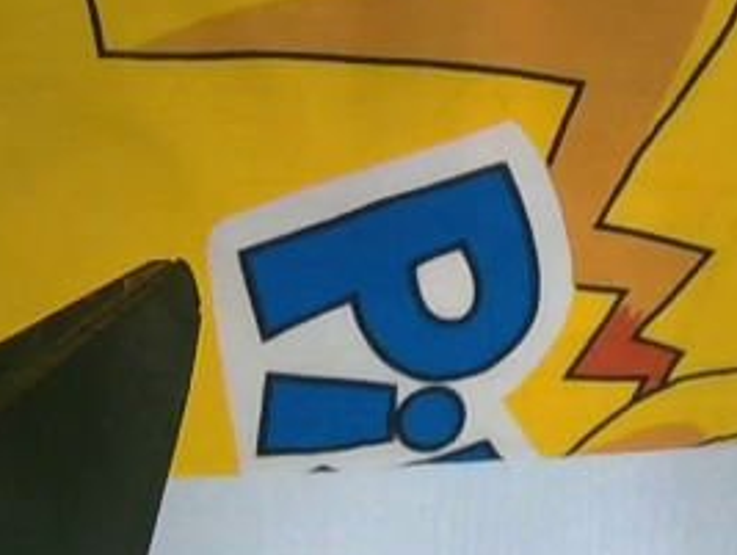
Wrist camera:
Which object, the surface at (62, 421) or the surface at (467, 368), has more distance to the camera? Use a full sentence.
Of the two, the surface at (62, 421) and the surface at (467, 368), the farther is the surface at (467, 368).

What's the distance from my viewpoint to the surface at (111, 62)? Use a full sentence.
The range from the camera to the surface at (111, 62) is 226 millimeters.

Which is the more faraway one, the surface at (459, 222) or the surface at (445, 553)? Use a full sentence.
Comparing how far the surface at (459, 222) and the surface at (445, 553) are from the camera, the farther is the surface at (445, 553).

camera to the surface at (109, 302) longer than camera to the surface at (360, 40)?
No.

